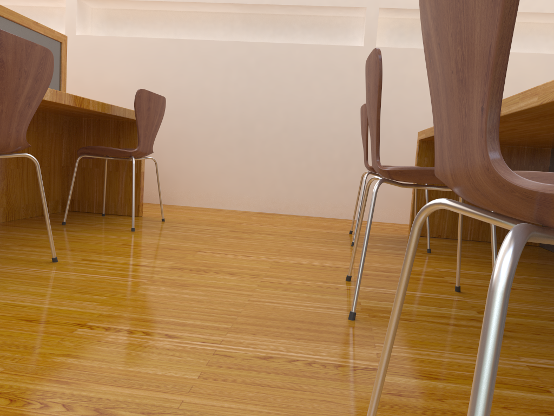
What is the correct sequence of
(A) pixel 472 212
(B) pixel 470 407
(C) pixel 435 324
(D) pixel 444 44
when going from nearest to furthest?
(B) pixel 470 407 → (D) pixel 444 44 → (A) pixel 472 212 → (C) pixel 435 324

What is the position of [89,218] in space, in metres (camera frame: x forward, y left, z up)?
(2.64, 1.03, -0.06)

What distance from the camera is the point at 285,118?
343cm

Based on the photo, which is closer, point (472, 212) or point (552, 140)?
point (472, 212)

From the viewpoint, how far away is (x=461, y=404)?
818 mm

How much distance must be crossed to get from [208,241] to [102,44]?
2.15 m

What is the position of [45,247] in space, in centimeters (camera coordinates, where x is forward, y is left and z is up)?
(182, 88, -15)

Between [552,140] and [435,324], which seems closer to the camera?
[435,324]

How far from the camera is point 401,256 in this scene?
2.15 metres

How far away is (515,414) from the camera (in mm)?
800

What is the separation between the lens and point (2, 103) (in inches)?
52.4

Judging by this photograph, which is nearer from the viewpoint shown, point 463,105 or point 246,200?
point 463,105

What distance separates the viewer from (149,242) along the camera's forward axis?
6.76 feet

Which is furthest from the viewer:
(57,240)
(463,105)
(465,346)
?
(57,240)

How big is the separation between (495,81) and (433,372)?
29.8 inches

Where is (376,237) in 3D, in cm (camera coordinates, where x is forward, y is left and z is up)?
(266, -55, -16)

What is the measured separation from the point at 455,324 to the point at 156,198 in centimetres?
275

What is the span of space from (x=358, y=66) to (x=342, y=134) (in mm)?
476

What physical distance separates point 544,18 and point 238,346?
11.0ft

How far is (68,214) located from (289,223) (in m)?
1.29

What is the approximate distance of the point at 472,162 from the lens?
373 mm

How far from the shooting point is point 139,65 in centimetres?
352

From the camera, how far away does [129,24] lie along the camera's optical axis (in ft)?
12.2
